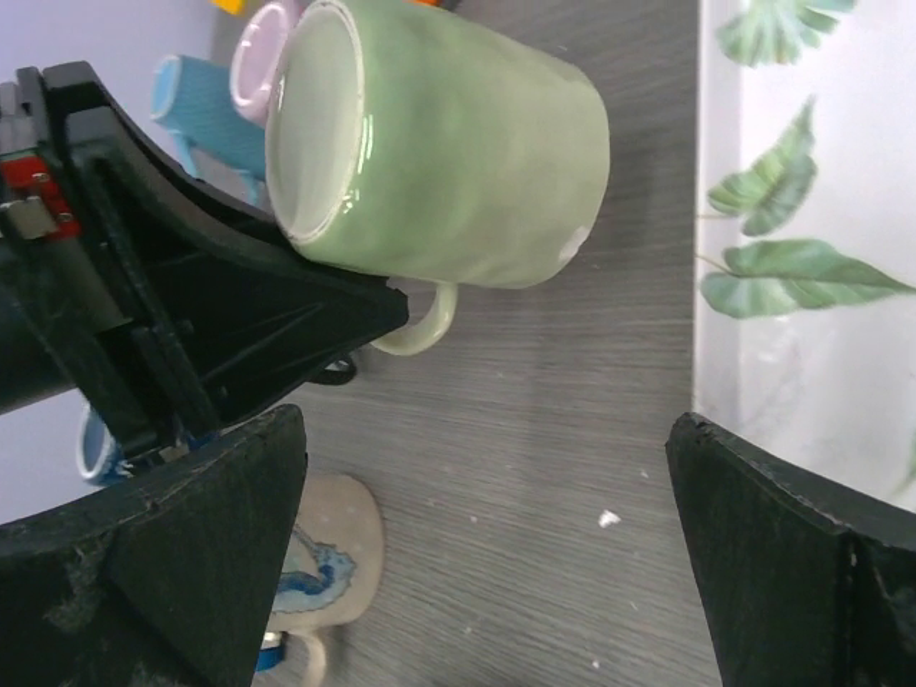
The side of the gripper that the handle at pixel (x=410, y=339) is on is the left.
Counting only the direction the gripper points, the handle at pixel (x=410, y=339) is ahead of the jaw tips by 8.8 cm.
